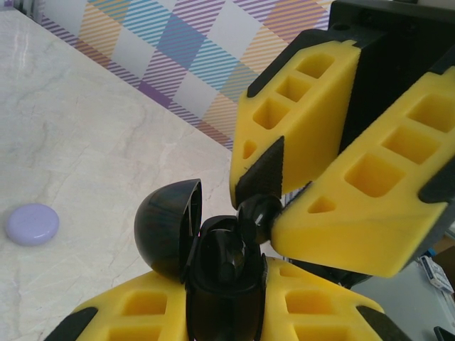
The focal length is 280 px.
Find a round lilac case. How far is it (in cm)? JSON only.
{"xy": [32, 224], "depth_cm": 30.1}
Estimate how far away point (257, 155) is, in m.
0.09
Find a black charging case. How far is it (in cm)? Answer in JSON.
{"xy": [222, 280], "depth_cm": 6.8}
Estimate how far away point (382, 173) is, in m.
0.07
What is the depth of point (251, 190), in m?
0.09
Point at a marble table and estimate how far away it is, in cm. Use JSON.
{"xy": [85, 142], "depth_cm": 44.4}
